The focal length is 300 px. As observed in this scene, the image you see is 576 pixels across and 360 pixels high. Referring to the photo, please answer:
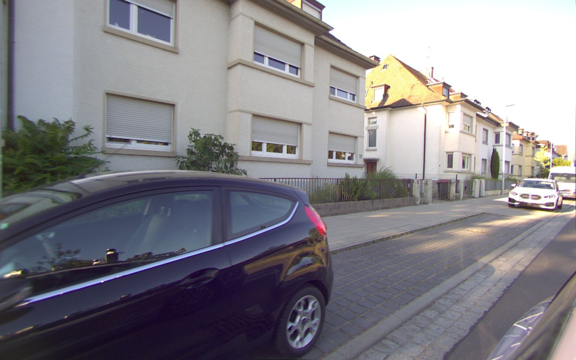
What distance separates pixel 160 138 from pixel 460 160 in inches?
878

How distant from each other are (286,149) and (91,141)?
20.6ft

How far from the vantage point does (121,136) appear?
8171 millimetres

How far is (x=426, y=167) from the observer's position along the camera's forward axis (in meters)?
23.7

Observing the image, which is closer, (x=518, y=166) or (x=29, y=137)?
(x=29, y=137)

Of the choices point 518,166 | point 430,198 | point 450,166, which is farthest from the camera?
point 518,166

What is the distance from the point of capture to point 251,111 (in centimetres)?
1000

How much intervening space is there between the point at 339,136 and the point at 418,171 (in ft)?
41.6

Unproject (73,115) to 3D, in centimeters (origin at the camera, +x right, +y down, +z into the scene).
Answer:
(-518, -145, 730)

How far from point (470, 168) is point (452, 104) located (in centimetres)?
572

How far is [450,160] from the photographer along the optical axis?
2369 centimetres

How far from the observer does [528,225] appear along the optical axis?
9.00m

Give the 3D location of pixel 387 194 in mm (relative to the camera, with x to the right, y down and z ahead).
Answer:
(4274, 717, 12313)

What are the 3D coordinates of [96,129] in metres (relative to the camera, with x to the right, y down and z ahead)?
(-4.82, -1.17, 7.64)

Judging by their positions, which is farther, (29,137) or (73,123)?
(73,123)

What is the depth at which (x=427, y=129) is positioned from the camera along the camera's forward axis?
23.6m

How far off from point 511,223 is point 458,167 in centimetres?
1538

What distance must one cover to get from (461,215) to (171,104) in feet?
33.7

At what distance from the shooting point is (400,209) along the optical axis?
446 inches

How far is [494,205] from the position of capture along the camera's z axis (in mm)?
14172

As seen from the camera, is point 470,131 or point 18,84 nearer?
point 18,84

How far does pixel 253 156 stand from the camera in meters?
10.1

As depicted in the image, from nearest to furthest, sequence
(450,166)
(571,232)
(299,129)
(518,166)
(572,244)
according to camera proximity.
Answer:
1. (572,244)
2. (571,232)
3. (299,129)
4. (450,166)
5. (518,166)
